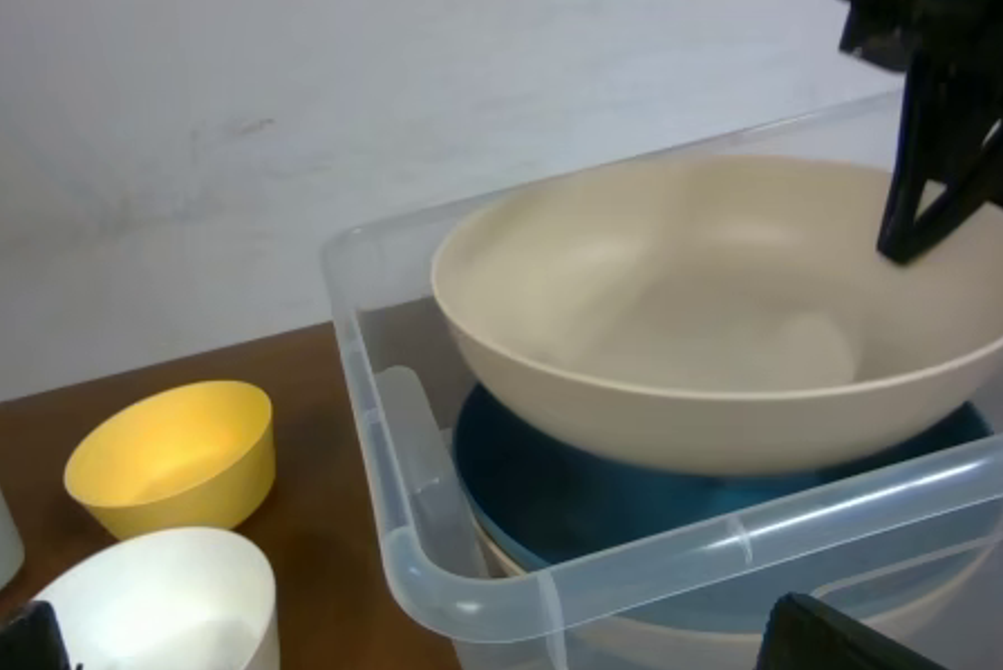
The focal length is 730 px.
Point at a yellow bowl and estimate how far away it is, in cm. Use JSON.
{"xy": [175, 464], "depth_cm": 44.7}
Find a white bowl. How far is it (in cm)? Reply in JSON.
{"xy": [648, 337], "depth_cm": 32.6}
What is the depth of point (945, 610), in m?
0.207
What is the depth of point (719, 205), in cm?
33.8
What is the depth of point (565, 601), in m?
0.158
